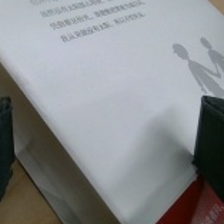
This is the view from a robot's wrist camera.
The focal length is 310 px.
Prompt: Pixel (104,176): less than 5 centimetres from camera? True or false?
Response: false

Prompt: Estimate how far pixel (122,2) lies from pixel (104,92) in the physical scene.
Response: As the crow flies, pixel (104,92) to pixel (122,2) is 6.6 centimetres.

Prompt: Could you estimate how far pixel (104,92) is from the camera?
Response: The photo places pixel (104,92) at a depth of 10.2 centimetres.

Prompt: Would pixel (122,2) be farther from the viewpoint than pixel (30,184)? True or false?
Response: true

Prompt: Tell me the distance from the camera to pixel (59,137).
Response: The photo places pixel (59,137) at a depth of 8.6 centimetres.

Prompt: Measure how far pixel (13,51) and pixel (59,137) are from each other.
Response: The distance separating pixel (13,51) and pixel (59,137) is roughly 3.0 centimetres.

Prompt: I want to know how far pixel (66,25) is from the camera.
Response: The z-distance from the camera to pixel (66,25) is 11.3 centimetres.

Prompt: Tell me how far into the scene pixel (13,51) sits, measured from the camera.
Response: Measured from the camera, pixel (13,51) is 9.2 centimetres away.

